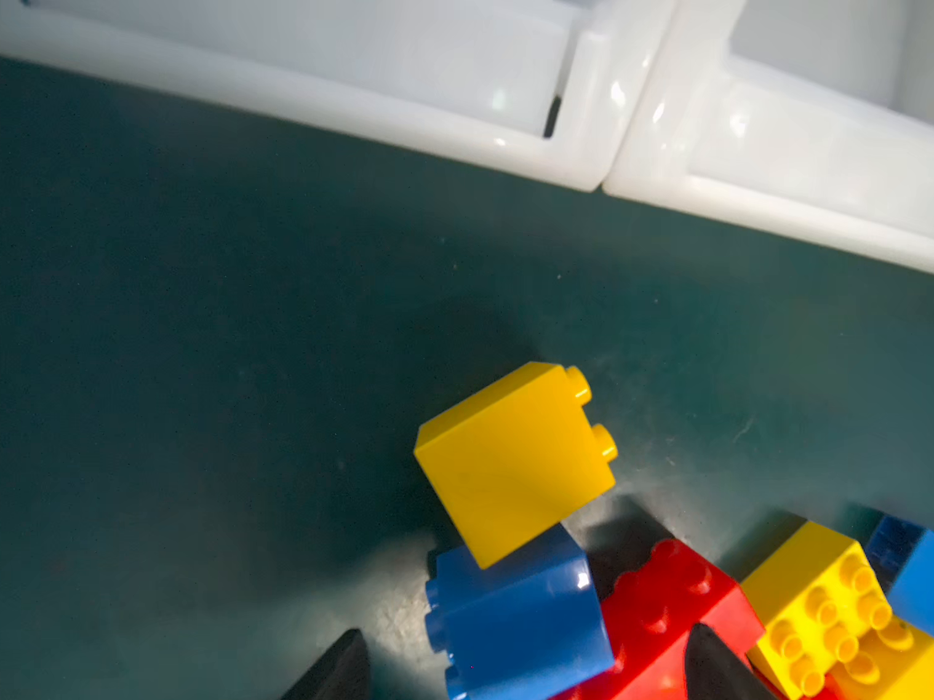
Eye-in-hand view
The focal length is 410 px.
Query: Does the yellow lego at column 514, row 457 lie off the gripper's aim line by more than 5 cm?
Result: No.
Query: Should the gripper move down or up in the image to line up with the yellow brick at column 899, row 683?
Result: down
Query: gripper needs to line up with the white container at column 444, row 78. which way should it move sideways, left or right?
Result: left
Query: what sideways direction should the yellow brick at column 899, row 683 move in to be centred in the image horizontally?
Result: left
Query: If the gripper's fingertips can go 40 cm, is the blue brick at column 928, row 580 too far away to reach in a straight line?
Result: No.
